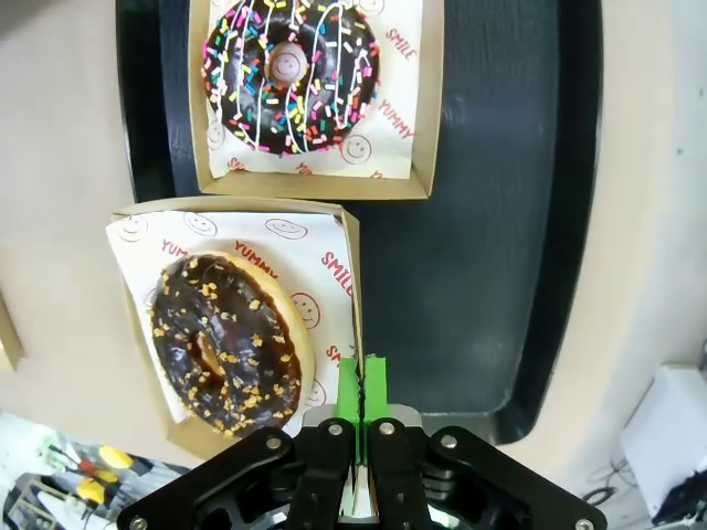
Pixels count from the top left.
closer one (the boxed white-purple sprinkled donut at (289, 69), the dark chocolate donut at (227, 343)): The dark chocolate donut.
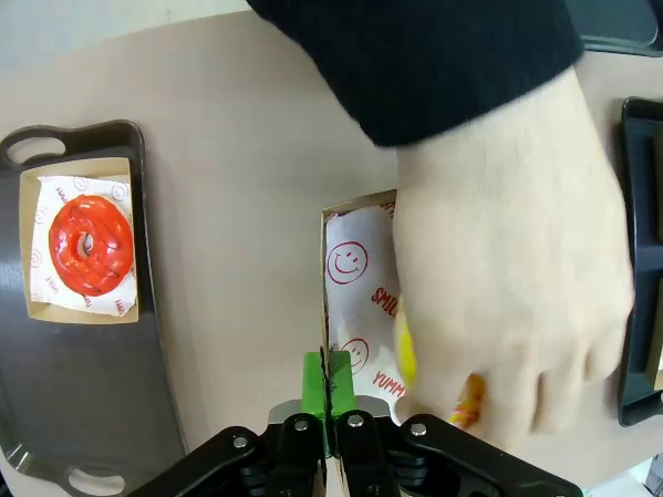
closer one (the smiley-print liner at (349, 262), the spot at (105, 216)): The smiley-print liner at (349, 262).
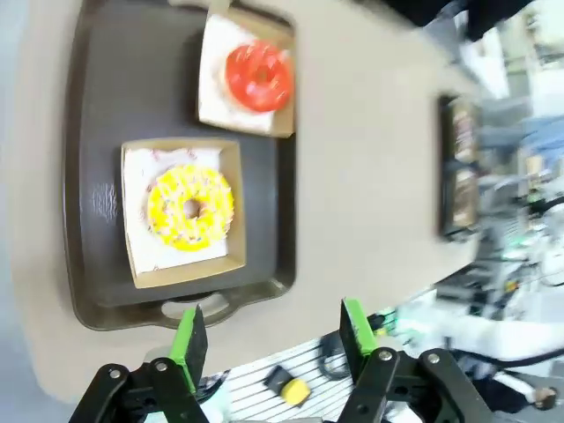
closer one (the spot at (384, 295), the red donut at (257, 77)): The red donut at (257, 77).
